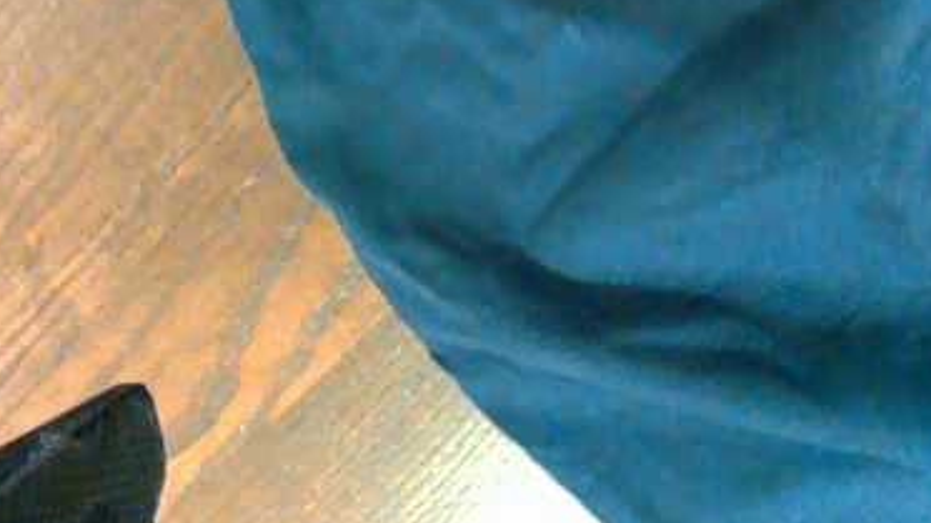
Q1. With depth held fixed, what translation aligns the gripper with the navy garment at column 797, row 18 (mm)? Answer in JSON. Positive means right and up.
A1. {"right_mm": 54, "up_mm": 23}

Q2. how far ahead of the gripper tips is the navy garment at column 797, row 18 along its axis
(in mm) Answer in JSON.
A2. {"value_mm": 107}

